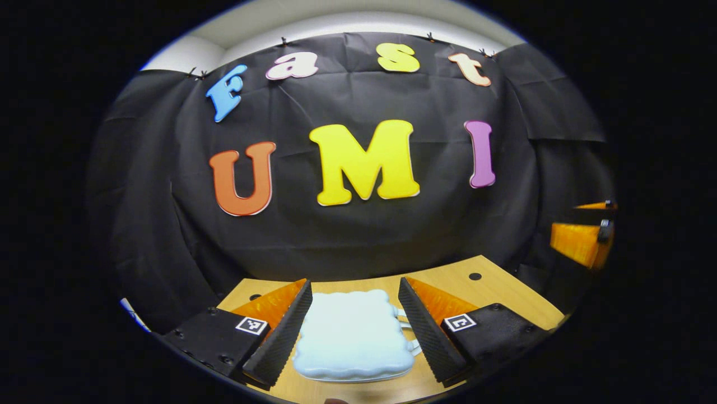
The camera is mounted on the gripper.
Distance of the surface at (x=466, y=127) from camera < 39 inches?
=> Yes
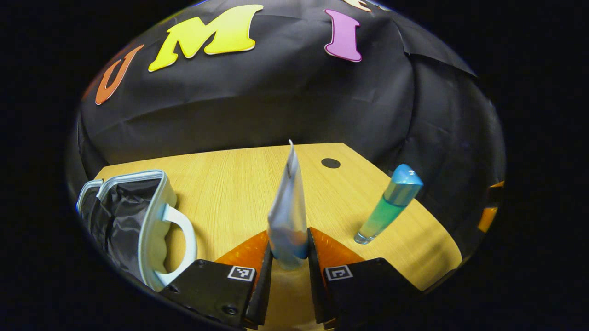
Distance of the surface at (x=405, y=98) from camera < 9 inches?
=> No
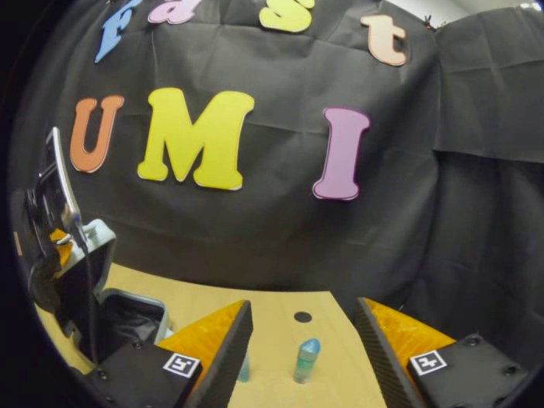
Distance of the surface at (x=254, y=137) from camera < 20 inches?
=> No
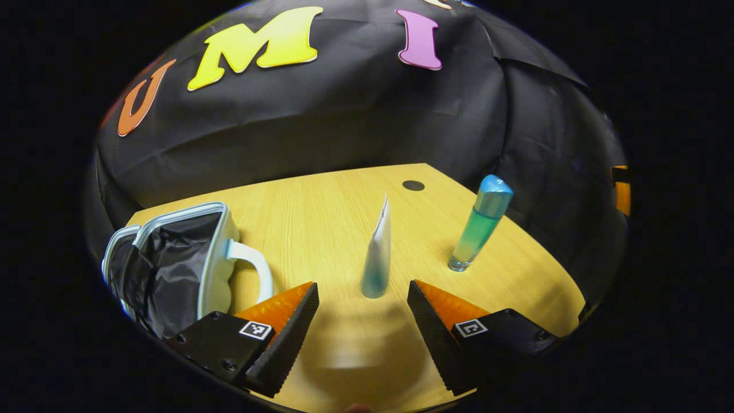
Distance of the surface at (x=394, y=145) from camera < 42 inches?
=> Yes
